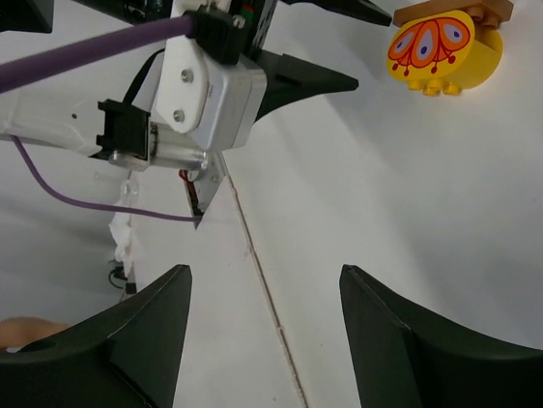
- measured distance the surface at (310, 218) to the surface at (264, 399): 21.0 centimetres
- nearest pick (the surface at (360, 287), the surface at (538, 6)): the surface at (360, 287)
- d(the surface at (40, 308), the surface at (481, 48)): 161.6 centimetres
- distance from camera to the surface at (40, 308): 140.1 centimetres
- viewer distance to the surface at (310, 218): 37.1 centimetres
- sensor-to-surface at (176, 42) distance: 16.5 centimetres
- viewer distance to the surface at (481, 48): 21.7 centimetres
